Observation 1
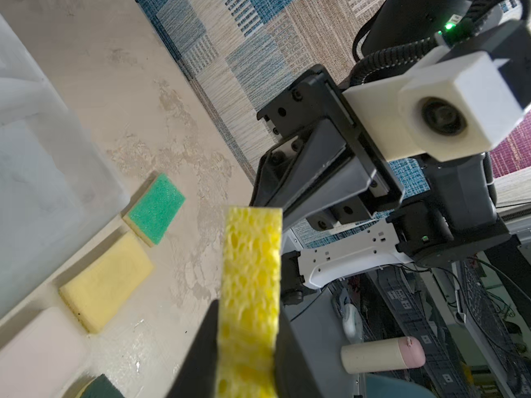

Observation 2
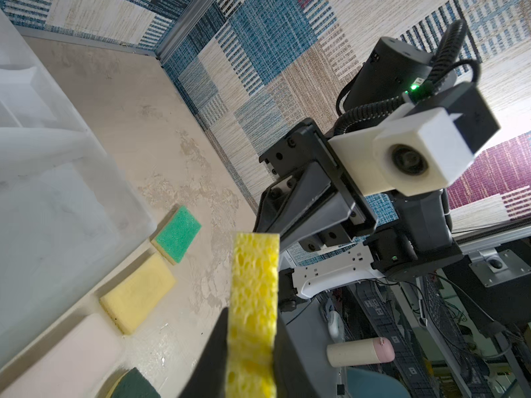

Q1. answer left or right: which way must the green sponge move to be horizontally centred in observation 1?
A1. Right.

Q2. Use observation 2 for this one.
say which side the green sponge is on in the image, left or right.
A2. Left.

